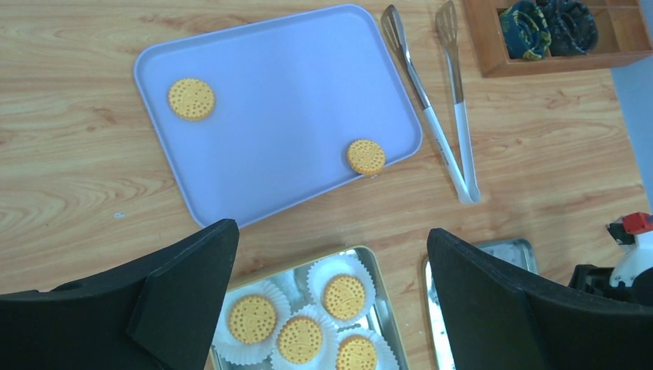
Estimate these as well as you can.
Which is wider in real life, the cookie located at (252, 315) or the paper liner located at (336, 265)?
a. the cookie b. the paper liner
b
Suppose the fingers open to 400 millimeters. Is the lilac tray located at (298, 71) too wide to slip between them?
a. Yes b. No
b
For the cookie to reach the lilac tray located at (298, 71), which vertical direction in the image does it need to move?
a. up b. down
a
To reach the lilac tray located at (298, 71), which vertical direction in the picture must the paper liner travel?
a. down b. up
b
